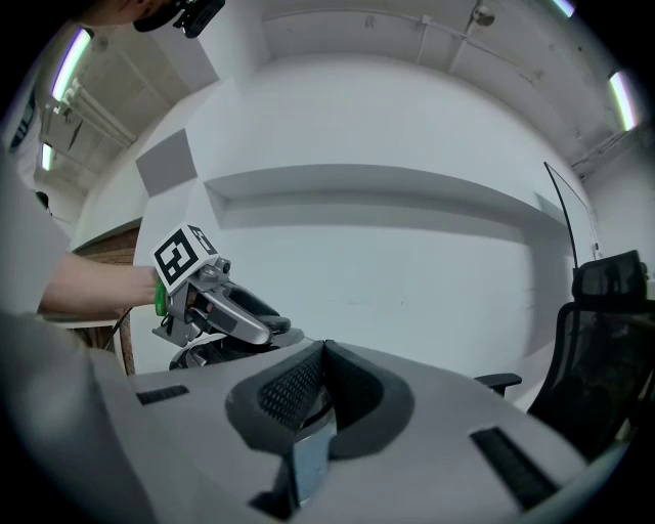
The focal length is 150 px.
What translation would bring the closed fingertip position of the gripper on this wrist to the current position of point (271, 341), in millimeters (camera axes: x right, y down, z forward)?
(-63, 44, 71)

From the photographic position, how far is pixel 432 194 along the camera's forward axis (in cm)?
54.1

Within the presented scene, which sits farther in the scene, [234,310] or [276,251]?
[276,251]

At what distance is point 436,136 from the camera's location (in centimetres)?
45.0

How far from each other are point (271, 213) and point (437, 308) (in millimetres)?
755

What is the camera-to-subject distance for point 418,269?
21.02 inches

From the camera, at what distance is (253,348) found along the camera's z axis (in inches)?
6.74

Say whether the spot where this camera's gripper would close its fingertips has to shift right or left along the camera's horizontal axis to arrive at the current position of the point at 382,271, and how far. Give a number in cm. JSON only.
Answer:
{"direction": "right", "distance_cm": 20.5}

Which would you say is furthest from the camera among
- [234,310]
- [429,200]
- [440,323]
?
[429,200]

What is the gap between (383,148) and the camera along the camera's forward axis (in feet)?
1.449

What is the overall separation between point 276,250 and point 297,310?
9.39 inches

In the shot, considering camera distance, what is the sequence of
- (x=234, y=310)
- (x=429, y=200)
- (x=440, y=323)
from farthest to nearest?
(x=429, y=200)
(x=440, y=323)
(x=234, y=310)

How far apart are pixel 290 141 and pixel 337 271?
50.7cm

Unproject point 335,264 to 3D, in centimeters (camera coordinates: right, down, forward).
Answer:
(2.8, -0.2, 55.3)

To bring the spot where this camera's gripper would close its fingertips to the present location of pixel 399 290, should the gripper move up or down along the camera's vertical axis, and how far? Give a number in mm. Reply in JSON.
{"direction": "down", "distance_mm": 38}

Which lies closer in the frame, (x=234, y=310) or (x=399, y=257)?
(x=234, y=310)

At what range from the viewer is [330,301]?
0.536 meters

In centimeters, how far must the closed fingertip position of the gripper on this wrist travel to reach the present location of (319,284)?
44.0

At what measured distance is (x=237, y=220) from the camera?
0.597 meters

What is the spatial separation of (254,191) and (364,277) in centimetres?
56.0

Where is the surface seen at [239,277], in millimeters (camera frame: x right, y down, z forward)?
(-346, 51, 564)

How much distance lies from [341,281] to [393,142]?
1.786 feet

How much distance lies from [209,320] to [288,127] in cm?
69.2

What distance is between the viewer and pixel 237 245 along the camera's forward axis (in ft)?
1.912

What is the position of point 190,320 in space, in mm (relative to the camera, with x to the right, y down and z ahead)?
(-170, 70, 150)

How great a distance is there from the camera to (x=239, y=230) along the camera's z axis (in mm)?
590

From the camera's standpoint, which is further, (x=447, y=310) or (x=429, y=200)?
(x=429, y=200)
